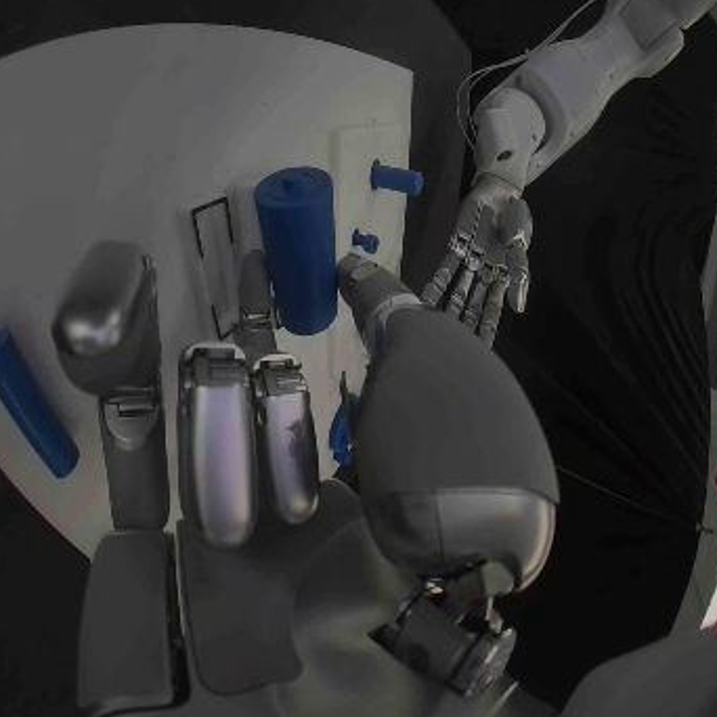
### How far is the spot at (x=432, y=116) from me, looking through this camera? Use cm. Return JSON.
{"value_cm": 33.2}

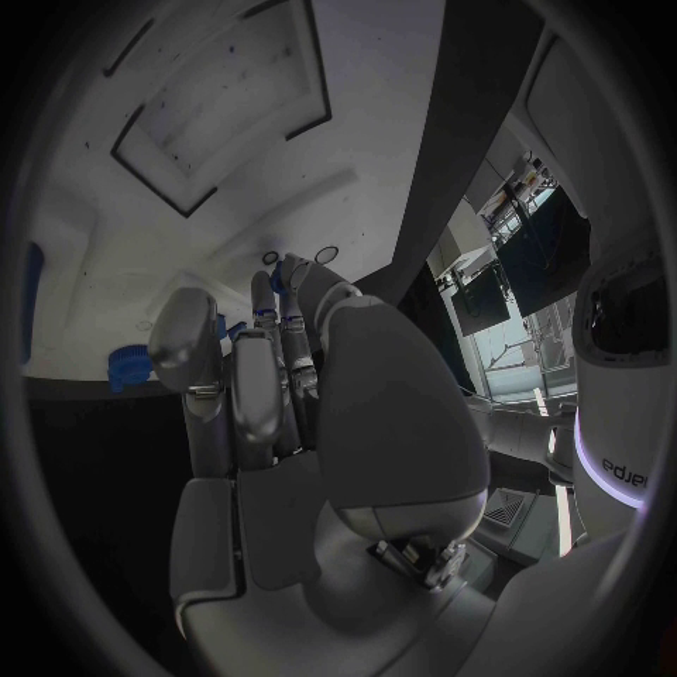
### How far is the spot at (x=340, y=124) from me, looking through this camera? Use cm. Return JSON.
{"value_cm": 6.7}

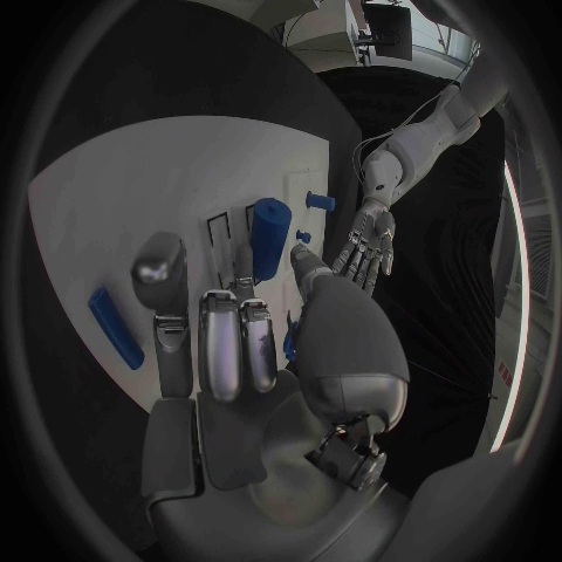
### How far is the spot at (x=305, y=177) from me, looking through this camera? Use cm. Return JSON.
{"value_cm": 22.1}

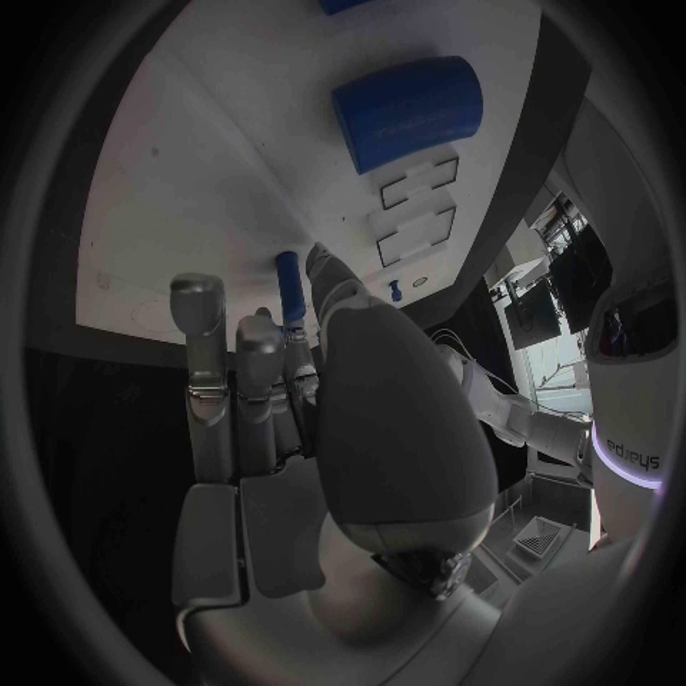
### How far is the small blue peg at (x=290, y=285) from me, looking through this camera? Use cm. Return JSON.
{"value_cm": 12.5}

